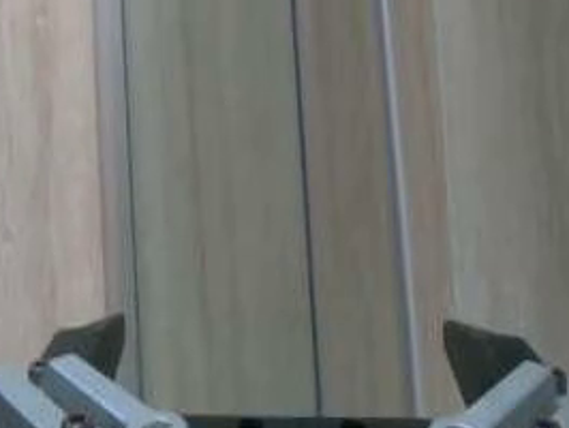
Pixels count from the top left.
[INFO] farther target (pixel <458, 279>, pixel <315, 108>): Pixel <458, 279>
[INFO] range pixel <458, 279> to pixel <229, 307>: 84 cm
[INFO] farthest of pixel <54, 208> and pixel <411, 118>: Pixel <411, 118>
[INFO] depth of pixel <118, 43>: 101 cm
[INFO] pixel <41, 219> depth: 95 cm
[INFO] pixel <229, 307> depth from viewpoint: 86 cm
